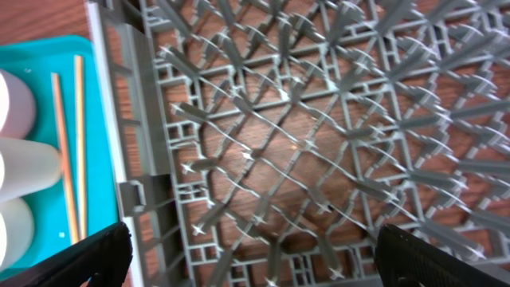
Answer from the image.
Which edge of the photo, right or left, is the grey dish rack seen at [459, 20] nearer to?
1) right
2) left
1

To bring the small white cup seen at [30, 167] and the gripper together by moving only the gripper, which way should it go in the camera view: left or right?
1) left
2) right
1

